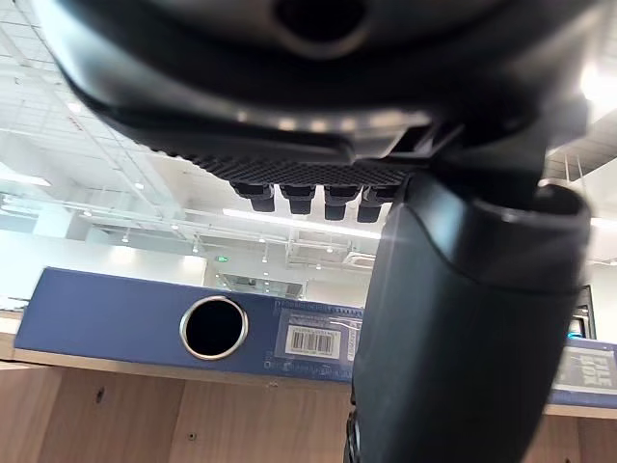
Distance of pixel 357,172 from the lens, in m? 0.072m
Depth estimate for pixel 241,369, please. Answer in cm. 19.9cm
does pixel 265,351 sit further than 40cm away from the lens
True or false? False
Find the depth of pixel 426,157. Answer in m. 0.056m
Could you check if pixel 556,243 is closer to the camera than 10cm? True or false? True
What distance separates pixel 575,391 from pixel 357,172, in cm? 29.0cm
